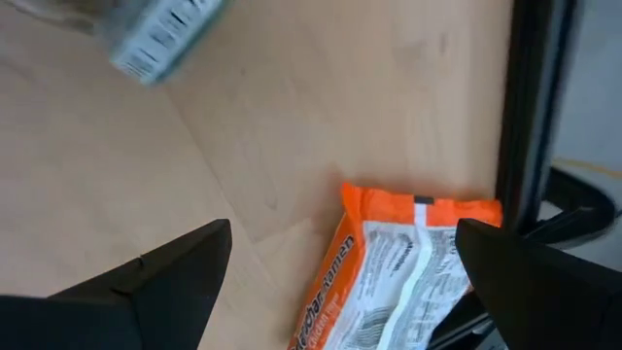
Need depth of the spot at pixel (17, 155) from the camera. [centimeters]
Answer:
10.7
Guess how far the spot at pixel (405, 276) is from the lens. [centimeters]
Answer:
17.3
From the camera's point of view, is the spot at pixel (219, 206) or the spot at pixel (327, 20) farther away?
Answer:
spot at pixel (219, 206)
Where along the depth axis is the spot at pixel (105, 208), counting from the camera, in centimeters?
Answer:
12.7
Depth estimate for the spot at pixel (300, 60), please. [centimeters]
Answer:
12.4
